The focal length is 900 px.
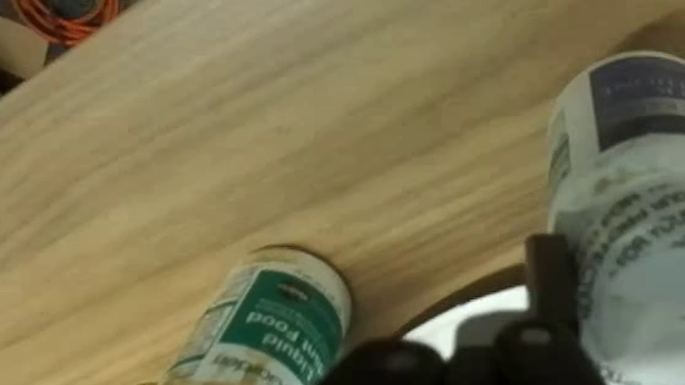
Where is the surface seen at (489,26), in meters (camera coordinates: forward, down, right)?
(0.243, -0.046, 0.040)

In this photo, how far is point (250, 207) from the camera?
290 mm

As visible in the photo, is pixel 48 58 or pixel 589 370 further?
pixel 48 58

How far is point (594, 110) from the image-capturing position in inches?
7.52

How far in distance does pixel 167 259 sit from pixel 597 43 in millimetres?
155

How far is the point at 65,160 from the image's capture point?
29.6 cm

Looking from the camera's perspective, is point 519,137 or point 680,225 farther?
point 519,137

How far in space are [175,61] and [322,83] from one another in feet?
0.141

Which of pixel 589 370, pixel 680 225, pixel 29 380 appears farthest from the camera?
pixel 29 380

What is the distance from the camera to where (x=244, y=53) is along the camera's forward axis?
26.5 cm

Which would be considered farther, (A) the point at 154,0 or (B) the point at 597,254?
(A) the point at 154,0

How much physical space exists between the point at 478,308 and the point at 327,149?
2.64 inches

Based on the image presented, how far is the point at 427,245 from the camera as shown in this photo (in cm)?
28.2

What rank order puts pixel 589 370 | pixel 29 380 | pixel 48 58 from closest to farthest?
pixel 589 370
pixel 29 380
pixel 48 58

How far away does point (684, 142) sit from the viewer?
0.544ft

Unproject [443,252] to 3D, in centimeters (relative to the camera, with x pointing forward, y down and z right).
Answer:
(28.2, 1.9, 3.2)

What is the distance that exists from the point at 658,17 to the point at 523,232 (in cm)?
7.8

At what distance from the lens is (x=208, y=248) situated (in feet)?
0.987

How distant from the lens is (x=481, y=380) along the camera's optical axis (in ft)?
0.400

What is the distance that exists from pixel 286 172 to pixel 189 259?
4.8cm

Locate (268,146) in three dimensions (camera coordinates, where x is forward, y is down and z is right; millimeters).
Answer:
(278, -14, -21)

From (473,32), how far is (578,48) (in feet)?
0.097

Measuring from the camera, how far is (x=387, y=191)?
276 mm
